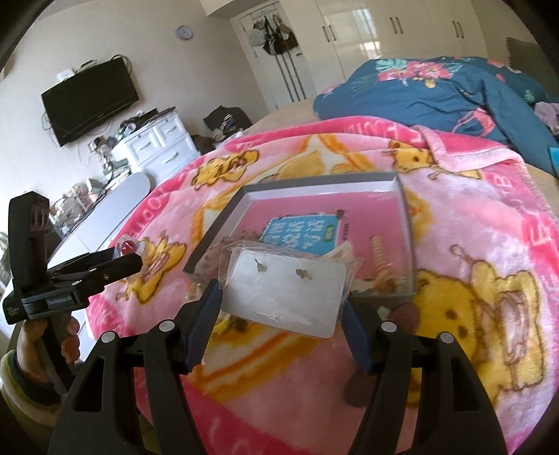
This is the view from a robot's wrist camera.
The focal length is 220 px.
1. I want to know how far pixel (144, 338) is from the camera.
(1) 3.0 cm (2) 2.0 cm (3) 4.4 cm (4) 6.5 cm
(4) 6.5 cm
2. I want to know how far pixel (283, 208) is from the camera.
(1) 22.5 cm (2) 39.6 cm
(2) 39.6 cm
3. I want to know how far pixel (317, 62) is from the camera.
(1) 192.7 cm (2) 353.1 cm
(1) 192.7 cm
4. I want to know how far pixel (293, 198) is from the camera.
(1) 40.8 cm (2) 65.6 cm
(1) 40.8 cm
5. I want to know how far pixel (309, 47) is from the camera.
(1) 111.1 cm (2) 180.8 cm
(2) 180.8 cm
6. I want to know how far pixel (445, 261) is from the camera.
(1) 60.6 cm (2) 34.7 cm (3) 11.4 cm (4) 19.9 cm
(4) 19.9 cm
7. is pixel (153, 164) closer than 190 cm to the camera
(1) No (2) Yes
(2) Yes
